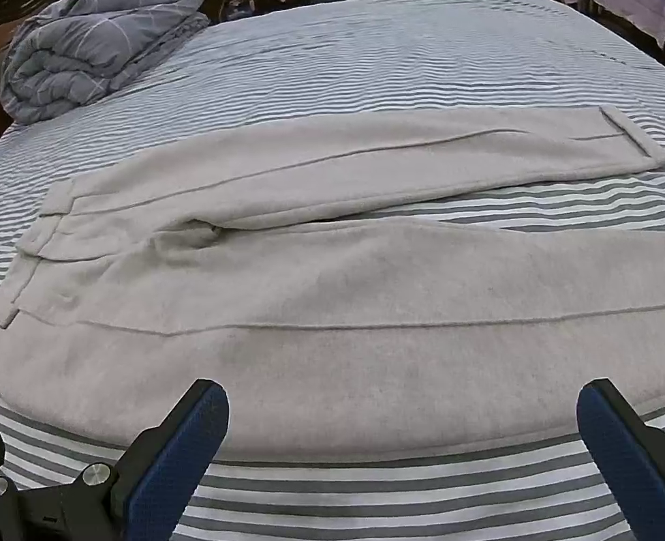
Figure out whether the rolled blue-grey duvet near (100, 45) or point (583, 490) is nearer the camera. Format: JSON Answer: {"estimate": "point (583, 490)"}
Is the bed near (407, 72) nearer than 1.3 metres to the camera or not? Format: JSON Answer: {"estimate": true}
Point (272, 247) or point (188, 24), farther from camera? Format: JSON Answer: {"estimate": "point (188, 24)"}
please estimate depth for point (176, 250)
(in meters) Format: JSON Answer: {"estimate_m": 0.41}
